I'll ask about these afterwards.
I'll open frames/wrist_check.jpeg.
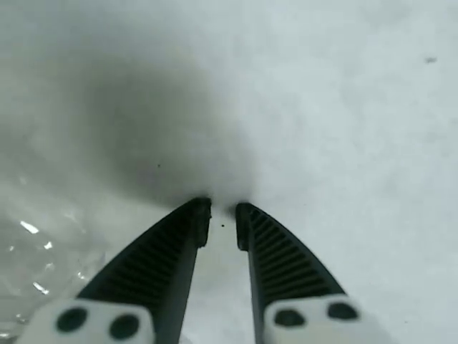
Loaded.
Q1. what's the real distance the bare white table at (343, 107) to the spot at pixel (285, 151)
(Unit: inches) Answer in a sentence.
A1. The distance of the bare white table at (343, 107) from the spot at pixel (285, 151) is about 1.0 inches.

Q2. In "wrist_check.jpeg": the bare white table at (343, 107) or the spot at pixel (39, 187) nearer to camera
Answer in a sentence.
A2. Comparing the bare white table at (343, 107) with the spot at pixel (39, 187), the nearer to the camera is the bare white table at (343, 107).

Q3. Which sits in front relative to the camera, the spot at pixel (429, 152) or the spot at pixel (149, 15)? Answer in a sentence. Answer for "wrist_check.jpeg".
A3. Of the spot at pixel (429, 152) and the spot at pixel (149, 15), the lower depth value goes to the spot at pixel (149, 15).

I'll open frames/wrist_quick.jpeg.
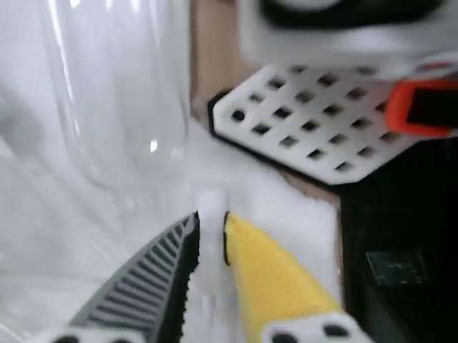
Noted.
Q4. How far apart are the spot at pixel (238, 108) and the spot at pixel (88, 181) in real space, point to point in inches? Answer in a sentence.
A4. Between the spot at pixel (238, 108) and the spot at pixel (88, 181), the distance is 2.9 inches.

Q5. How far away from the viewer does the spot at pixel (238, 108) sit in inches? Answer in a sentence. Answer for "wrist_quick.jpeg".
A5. The spot at pixel (238, 108) has a depth from the camera of 4.3 inches.

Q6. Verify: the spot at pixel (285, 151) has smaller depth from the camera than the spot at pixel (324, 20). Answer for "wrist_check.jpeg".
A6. No

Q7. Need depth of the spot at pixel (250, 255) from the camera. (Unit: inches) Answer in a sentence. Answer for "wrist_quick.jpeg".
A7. The camera's distance to the spot at pixel (250, 255) comes out to 4.3 inches.

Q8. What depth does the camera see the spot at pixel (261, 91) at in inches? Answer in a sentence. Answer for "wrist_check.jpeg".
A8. The spot at pixel (261, 91) has a depth from the camera of 4.2 inches.

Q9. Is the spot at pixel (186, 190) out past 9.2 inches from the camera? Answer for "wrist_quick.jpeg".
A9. No

